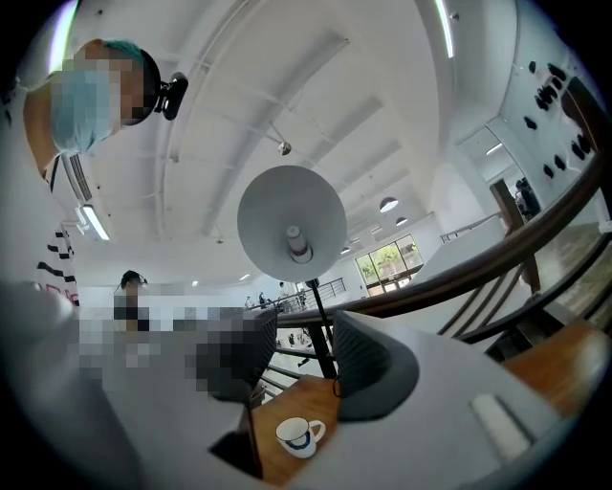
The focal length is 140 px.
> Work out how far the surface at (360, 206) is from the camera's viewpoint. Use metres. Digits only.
5.906
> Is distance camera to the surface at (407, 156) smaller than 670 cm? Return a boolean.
true
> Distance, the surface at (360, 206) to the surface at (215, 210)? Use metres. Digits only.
5.471
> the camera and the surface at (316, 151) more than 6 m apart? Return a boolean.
false
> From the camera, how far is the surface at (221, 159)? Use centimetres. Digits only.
253.3
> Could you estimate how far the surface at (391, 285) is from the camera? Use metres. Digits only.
7.456
